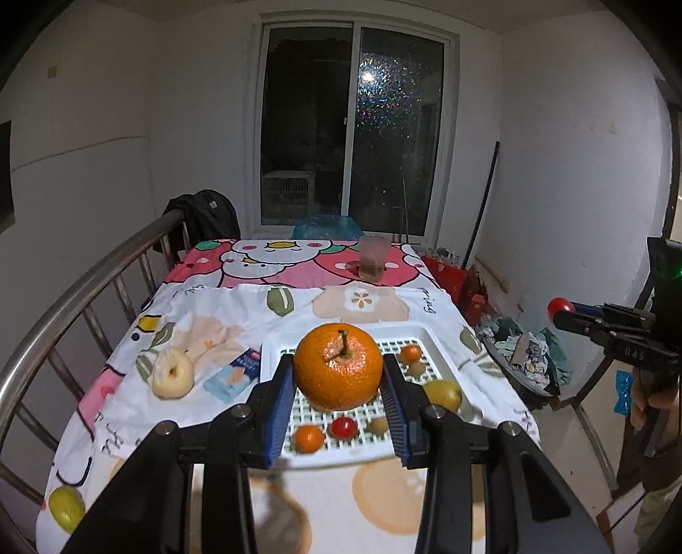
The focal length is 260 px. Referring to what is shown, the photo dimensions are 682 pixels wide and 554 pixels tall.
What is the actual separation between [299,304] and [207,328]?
0.205m

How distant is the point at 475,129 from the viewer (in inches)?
62.24

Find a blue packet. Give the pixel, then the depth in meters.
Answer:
[233,374], 0.386 meters

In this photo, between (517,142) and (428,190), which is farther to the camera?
(428,190)

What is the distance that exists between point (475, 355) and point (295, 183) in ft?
6.532

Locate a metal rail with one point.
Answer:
(76, 289)

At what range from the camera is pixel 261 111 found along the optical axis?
5.417ft

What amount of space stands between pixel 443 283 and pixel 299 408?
172.1 cm

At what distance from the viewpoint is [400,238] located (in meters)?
2.139

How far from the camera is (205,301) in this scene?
550mm

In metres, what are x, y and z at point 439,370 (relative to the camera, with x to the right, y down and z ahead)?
(0.183, 0.138, 0.429)

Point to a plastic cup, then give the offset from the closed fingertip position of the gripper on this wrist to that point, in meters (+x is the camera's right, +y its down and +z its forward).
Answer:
(374, 258), offset (0.100, -0.129, 0.553)

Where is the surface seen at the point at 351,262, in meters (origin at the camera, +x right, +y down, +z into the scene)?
(0.046, -0.097, 0.810)

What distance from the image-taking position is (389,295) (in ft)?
2.039

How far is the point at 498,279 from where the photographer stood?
1.845 m

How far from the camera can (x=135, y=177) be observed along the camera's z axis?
59.37 inches

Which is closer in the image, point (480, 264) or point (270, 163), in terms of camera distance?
point (270, 163)

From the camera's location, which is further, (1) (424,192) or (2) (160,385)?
(1) (424,192)

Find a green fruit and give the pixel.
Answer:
(65,509)

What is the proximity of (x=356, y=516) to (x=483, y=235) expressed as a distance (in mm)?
2353

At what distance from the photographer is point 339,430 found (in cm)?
30.5

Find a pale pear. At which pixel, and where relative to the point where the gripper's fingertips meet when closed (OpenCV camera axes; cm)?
[173,374], offset (-25.0, 9.0, 20.2)

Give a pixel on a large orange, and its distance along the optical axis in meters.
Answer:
(337, 367), 0.102 meters
